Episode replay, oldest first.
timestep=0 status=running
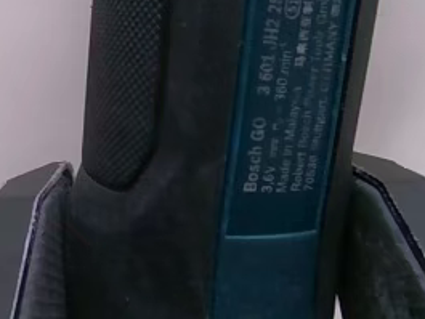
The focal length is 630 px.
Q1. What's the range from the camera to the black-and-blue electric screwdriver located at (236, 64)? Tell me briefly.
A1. Estimated at 66 mm.

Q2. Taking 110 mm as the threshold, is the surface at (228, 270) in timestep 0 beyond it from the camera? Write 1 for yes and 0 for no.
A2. 0

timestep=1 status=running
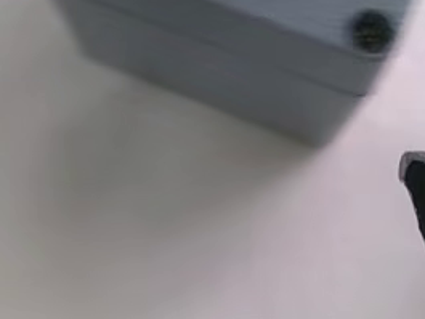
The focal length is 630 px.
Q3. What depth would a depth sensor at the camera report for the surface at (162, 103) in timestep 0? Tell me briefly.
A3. Looks like 68 mm.

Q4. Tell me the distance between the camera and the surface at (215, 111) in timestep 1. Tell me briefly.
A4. About 159 mm.

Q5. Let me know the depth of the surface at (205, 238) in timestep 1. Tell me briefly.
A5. Close to 152 mm.

